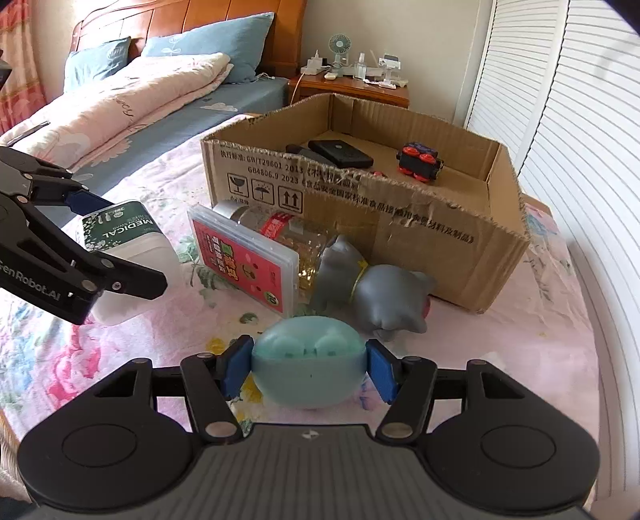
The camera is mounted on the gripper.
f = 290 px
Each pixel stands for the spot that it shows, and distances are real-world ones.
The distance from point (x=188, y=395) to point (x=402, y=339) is 15.1 cm.
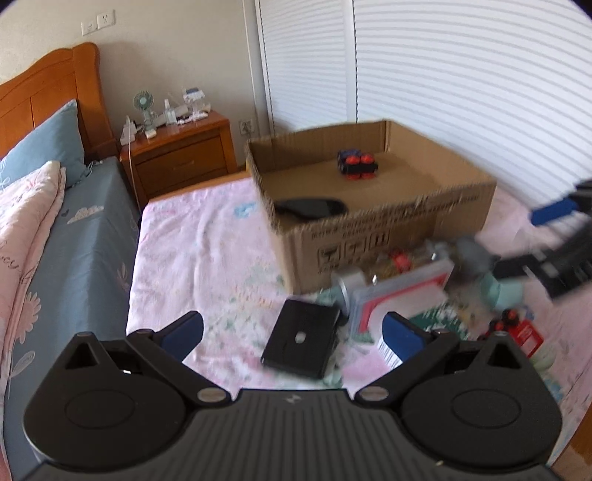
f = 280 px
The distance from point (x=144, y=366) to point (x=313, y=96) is 115.3 cm.
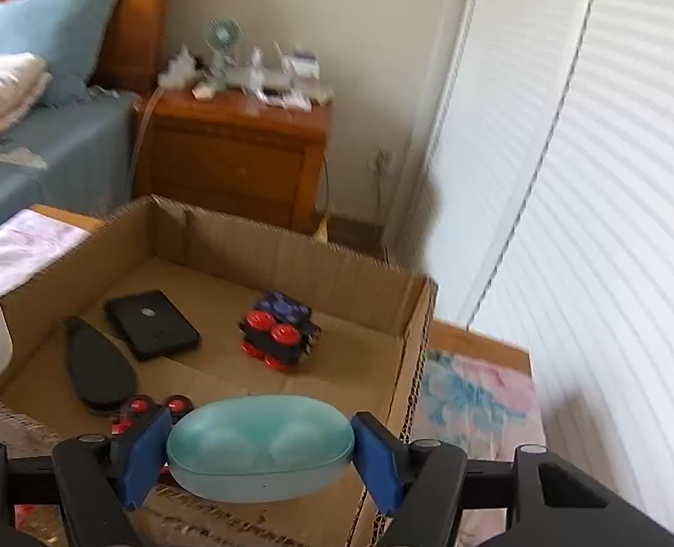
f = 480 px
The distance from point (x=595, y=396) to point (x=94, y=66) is 128.0 cm.
